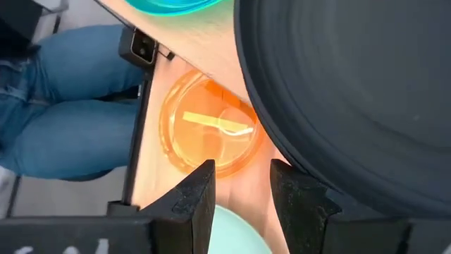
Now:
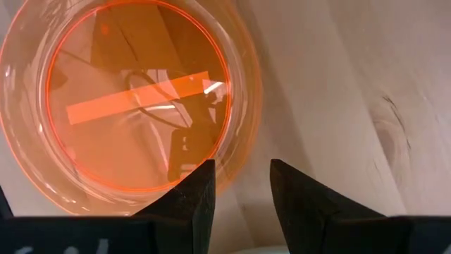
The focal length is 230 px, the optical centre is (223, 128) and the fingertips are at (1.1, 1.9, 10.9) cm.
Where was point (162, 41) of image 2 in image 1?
[235, 104]
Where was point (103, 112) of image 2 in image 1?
[197, 121]
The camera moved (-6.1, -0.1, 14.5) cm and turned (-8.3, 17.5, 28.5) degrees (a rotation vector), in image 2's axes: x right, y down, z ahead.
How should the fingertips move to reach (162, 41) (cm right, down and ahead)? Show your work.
Same point in image 1: (235, 104)
Lens distortion: small
With the camera's turn undone = (235, 104) rotated by (8.3, -17.5, -28.5) degrees = (143, 84)
Disparity in y = 84 - 41 = 43 px
Pixels from centre = 84 - 128 = -44 px
Depth = (focal length · move down - pixels from centre · move ahead) / disparity = (230 · (-0.1) - (-44) · 14.5) / 43 = (-23 - (-638)) / 43 = 615 / 43 = 14.3 cm
Right of the camera = (x - centre x) · depth / focal length = (162 - 223) · 14.3 / 230 = -3.8 cm
Down from the camera = (y - centre y) · depth / focal length = (41 - 128) · 14.3 / 230 = -5.4 cm
Offset = (right, down, depth) - fingertips = (-3.8, -5.4, 14.3) - (1.1, 1.9, 10.9) = (-4.9, -7.3, 3.4) cm
Between the fingers? no
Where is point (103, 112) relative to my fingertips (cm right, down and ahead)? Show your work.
Same point in image 1: (197, 121)
Lens distortion: small, but the shift is too small to rely on once the turn is undone
Depth ≈ 14.2 cm
Right of the camera = (x - centre x) · depth / focal length = (103 - 223) · 14.2 / 230 = -7.4 cm
Down from the camera = (y - centre y) · depth / focal length = (112 - 128) · 14.2 / 230 = -1.0 cm
Offset = (right, down, depth) - fingertips = (-7.4, -1.0, 14.2) - (1.1, 1.9, 10.9) = (-8.5, -2.9, 3.3) cm
Between the fingers? no
